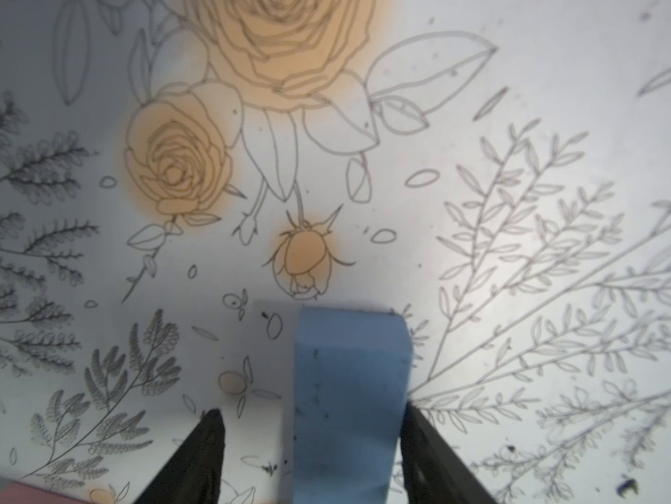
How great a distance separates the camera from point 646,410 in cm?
9.5

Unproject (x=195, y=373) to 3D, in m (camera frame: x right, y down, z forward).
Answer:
(-0.045, 0.037, 0.094)

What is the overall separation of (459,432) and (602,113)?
8.8cm

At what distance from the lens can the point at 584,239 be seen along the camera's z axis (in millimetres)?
77

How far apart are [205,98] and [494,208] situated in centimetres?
7.1

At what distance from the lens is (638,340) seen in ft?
0.28

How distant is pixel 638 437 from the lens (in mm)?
98

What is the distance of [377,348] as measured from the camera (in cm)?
7.2

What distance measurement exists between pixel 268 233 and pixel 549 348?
82 millimetres

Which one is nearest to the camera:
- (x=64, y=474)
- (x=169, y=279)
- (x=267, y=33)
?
(x=267, y=33)

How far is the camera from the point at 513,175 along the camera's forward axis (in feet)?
0.24

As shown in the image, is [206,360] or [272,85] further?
[206,360]

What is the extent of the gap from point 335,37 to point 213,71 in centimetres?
2.7

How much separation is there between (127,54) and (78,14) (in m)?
0.01

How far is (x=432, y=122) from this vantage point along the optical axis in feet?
0.22

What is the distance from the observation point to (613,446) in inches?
3.93

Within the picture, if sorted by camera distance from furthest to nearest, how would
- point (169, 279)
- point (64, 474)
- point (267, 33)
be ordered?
1. point (64, 474)
2. point (169, 279)
3. point (267, 33)

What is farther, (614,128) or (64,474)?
(64,474)

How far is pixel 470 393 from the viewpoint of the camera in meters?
0.09

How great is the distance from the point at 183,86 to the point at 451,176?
0.06 m

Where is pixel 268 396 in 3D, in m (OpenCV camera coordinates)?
(-0.022, 0.044, 0.096)

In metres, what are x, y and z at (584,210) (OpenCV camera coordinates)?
(0.057, -0.009, 0.075)

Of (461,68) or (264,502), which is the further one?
(264,502)
